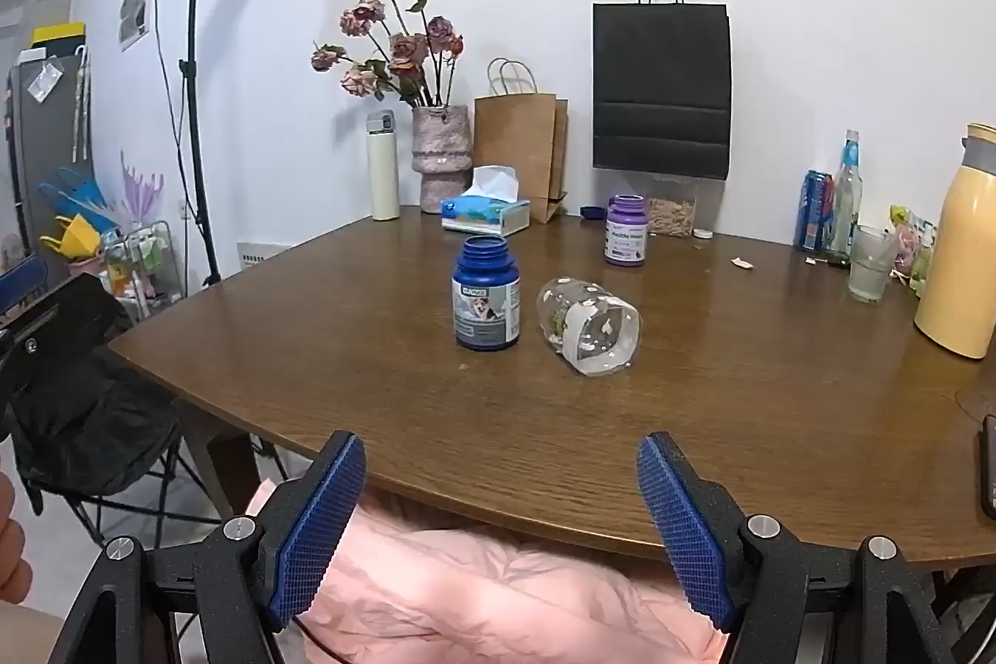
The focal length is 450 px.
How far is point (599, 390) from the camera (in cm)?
36.8
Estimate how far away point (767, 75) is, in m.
0.69
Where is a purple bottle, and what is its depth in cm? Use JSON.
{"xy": [625, 231], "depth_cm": 63.0}
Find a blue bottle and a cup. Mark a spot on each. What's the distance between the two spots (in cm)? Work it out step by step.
Blue bottle: at (485, 294), depth: about 40.1 cm
Cup: at (592, 327), depth: about 37.0 cm
Gap across the image: about 9.4 cm
Depth gap = 40.1 - 37.0 = 3.1 cm
Straight-line distance = sqrt(gap across the image^2 + depth gap^2) = sqrt(9.4^2 + 3.1^2) = 9.9 cm
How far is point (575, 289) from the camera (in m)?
0.40
